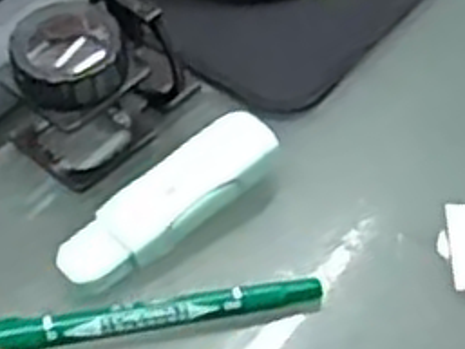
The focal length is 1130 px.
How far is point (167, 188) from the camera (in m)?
0.389
